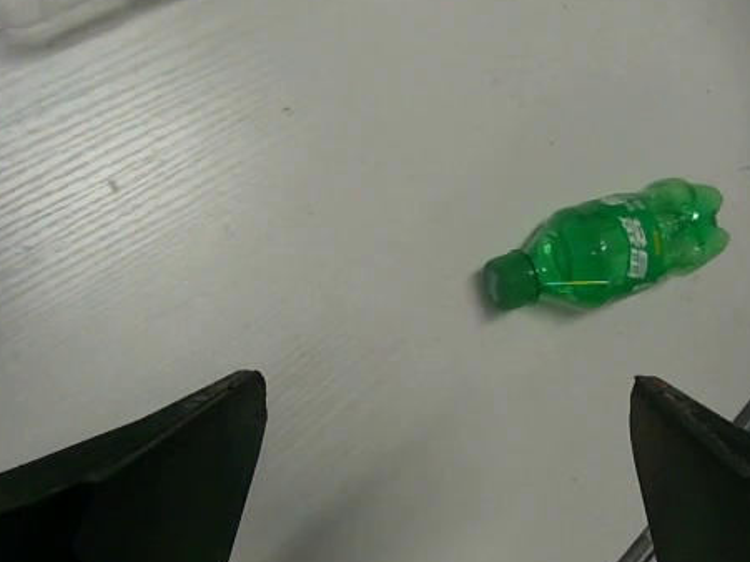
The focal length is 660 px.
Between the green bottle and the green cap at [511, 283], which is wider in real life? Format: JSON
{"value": "green bottle"}
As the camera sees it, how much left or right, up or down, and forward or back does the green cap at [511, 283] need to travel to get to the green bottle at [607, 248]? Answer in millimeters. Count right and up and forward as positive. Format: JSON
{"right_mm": 54, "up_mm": 20, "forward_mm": 11}
